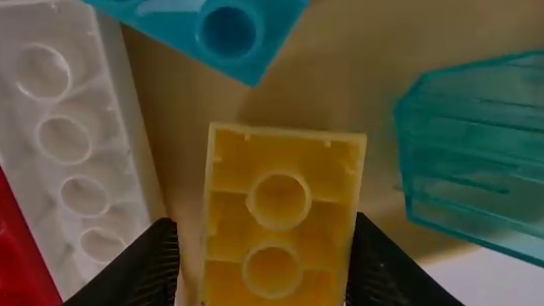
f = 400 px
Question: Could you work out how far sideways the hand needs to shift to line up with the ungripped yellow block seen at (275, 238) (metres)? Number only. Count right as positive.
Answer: 0.003

